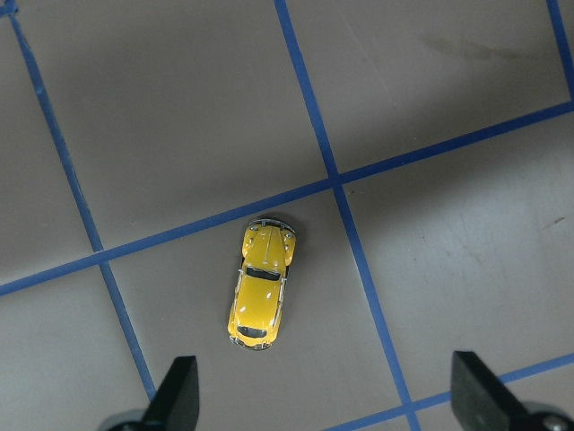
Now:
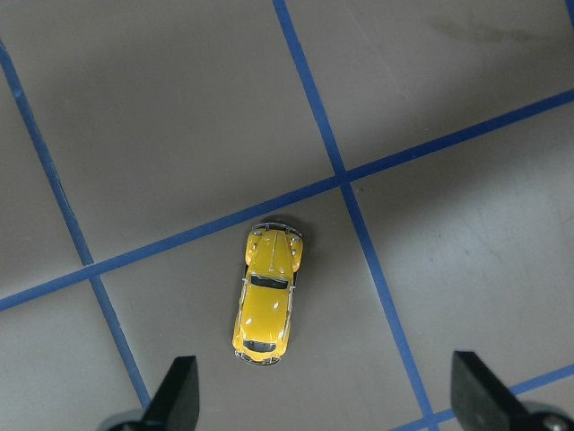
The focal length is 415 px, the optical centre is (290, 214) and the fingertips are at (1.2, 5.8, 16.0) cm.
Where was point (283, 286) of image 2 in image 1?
[275, 278]
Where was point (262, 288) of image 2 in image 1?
[256, 279]
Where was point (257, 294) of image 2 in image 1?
[252, 284]
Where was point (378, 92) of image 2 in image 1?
[371, 101]
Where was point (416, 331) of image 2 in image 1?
[398, 325]
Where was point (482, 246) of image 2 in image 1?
[463, 249]
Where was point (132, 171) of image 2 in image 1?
[141, 166]
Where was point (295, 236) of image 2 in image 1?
[289, 232]
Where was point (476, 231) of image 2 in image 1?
[458, 234]
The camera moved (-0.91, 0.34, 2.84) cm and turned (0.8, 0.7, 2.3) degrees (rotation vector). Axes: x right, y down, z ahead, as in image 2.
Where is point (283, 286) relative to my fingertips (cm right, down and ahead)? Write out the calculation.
Match in image 1: (275, 278)
Lens distortion: small
With the camera's turn undone = (275, 278) rotated by (-0.8, -0.7, -2.3) degrees = (273, 285)
Parallax in x = 273 - 283 = -10 px
Pixels from centre = 273 - 290 = -17 px
Depth = (focal length × move right - pixels from centre × move ahead) / parallax = (415 × (-0.91) - (-17) × 2.84) / (-10) = (-377.65 - (-48.28)) / (-10) = -329.37 / (-10) = 32.9 cm
Right of the camera = (x - centre x) × depth / focal length = (283 - 290) × 32.9 / 415 = -0.6 cm
Down from the camera = (y - centre y) × depth / focal length = (286 - 214) × 32.9 / 415 = 5.7 cm
Offset = (right, down, depth) - fingertips = (-0.6, 5.7, 32.9) - (1.2, 5.8, 16.0) = (-1.8, -0.1, 16.9) cm
If I closed now, would that point be between the fingertips? no
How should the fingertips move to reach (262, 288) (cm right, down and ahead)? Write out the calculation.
Match in image 1: (256, 279)
Lens distortion: small
With the camera's turn undone = (256, 279) rotated by (-0.8, -0.7, -2.3) degrees = (254, 286)
Parallax in x = 254 - 262 = -8 px, too small to triangulate
Depth ≈ 32.8 cm
Right of the camera = (x - centre x) × depth / focal length = (262 - 290) × 32.8 / 415 = -2.2 cm
Down from the camera = (y - centre y) × depth / focal length = (288 - 214) × 32.8 / 415 = 5.8 cm
Offset = (right, down, depth) - fingertips = (-2.2, 5.8, 32.8) - (1.2, 5.8, 16.0) = (-3.4, 0.0, 16.8) cm
If I closed now, would that point be between the fingertips? no
